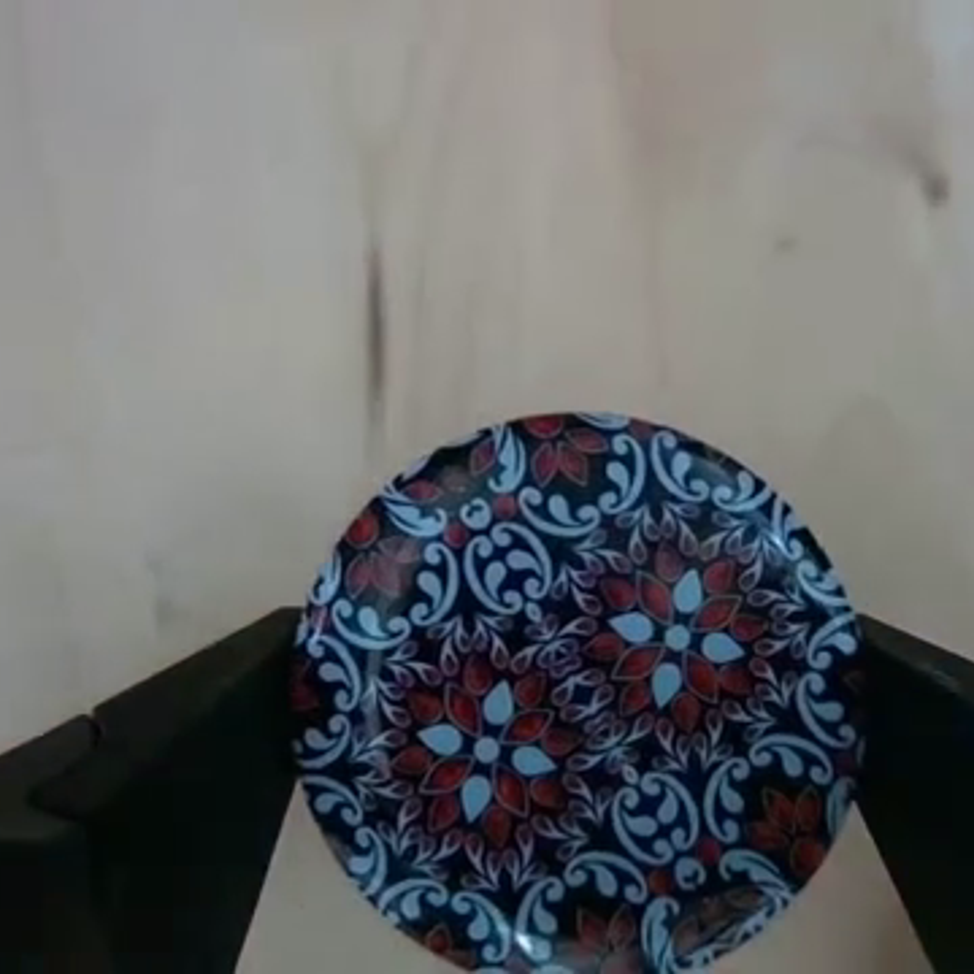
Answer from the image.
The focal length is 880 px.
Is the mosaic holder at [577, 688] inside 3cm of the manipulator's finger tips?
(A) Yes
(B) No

(A)

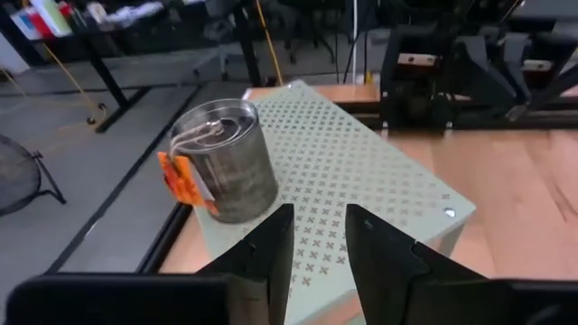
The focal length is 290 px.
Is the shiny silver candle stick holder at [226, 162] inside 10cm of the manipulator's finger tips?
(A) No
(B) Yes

(A)

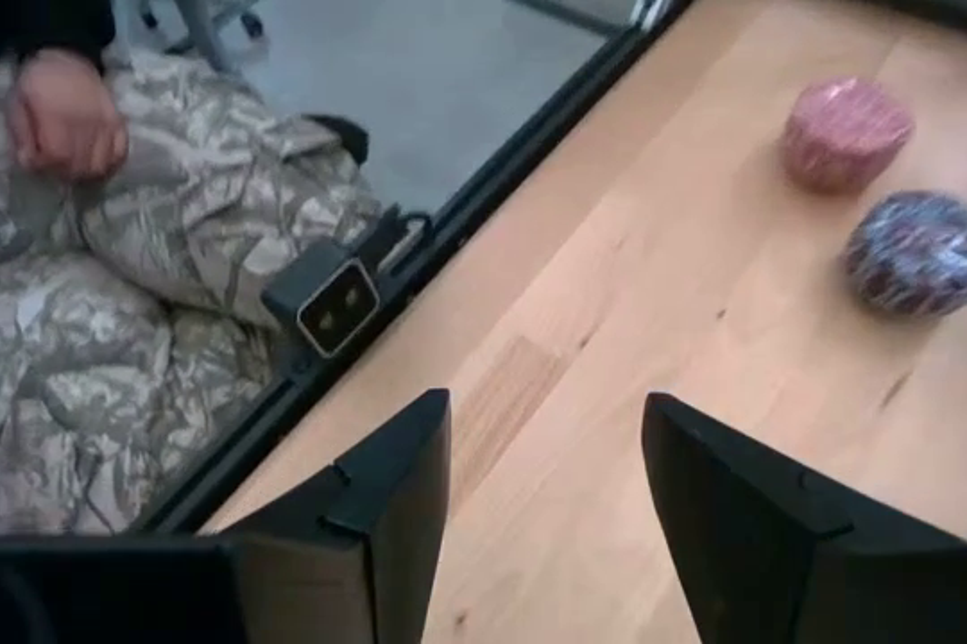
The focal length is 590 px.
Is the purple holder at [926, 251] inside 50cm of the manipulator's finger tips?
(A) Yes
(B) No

(A)

